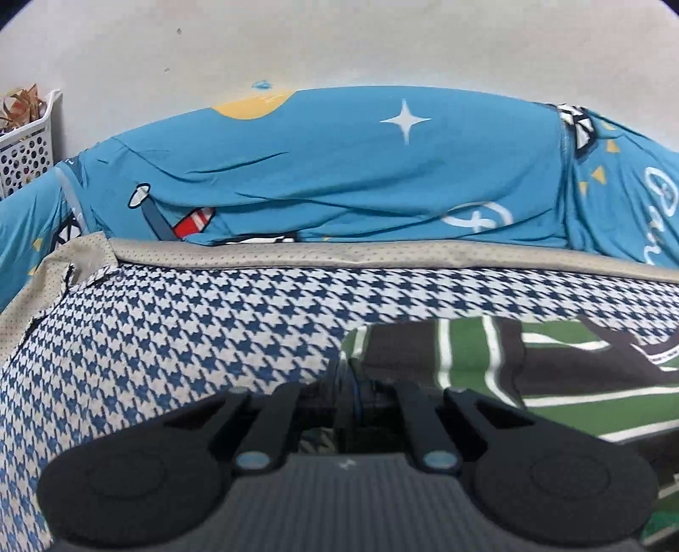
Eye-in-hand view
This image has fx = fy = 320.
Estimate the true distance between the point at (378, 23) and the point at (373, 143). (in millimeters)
175 millimeters.

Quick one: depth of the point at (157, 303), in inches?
11.2 inches.

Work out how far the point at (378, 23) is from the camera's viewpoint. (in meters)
0.279 meters.

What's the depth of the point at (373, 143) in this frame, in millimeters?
299 millimeters.

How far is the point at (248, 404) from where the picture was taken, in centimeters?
8.5 centimeters.

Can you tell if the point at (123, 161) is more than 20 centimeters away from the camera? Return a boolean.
True

